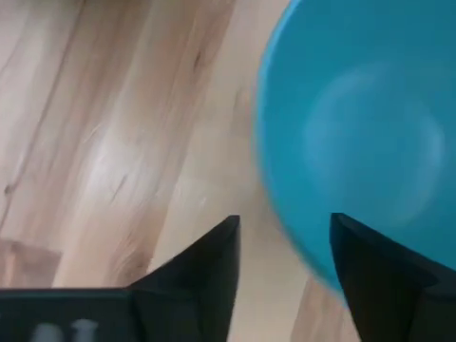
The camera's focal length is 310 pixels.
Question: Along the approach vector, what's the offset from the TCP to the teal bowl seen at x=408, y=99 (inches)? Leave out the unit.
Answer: 3.1

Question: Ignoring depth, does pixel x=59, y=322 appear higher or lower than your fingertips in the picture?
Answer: Lower.

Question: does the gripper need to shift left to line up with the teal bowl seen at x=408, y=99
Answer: No.

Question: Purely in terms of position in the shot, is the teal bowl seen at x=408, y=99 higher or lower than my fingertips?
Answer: Higher.

